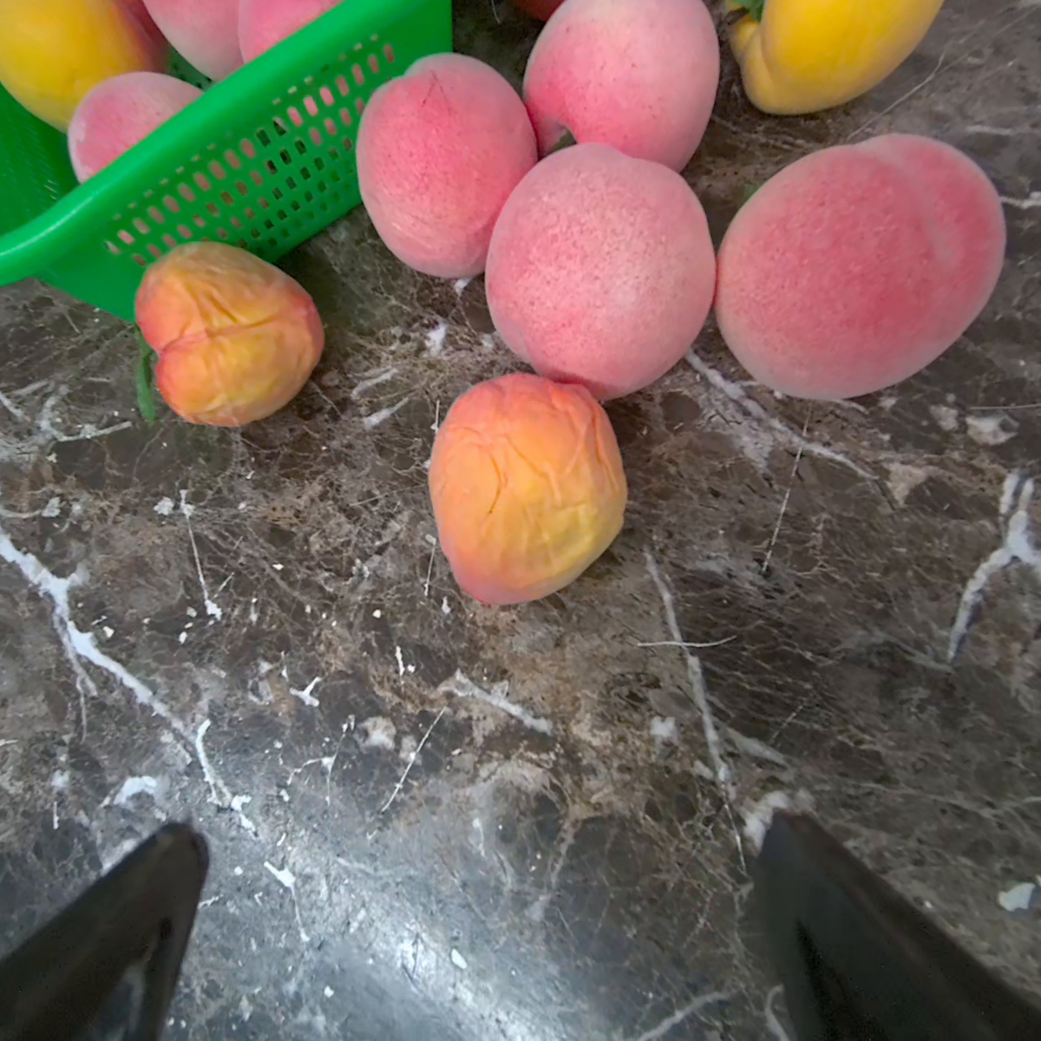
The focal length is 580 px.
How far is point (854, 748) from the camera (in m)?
0.20
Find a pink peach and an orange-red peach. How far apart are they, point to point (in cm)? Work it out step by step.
Pink peach: at (861, 251), depth ≈ 16.9 cm
Orange-red peach: at (526, 457), depth ≈ 17.5 cm
Offset across the image ≈ 11.2 cm
Depth offset = 17.5 - 16.9 = 0.6 cm
Total distance = √(offset across the image² + depth offset²) = √(11.2² + 0.6²) = 11.2 cm
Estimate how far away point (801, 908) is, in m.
0.09
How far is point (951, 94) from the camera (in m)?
0.26
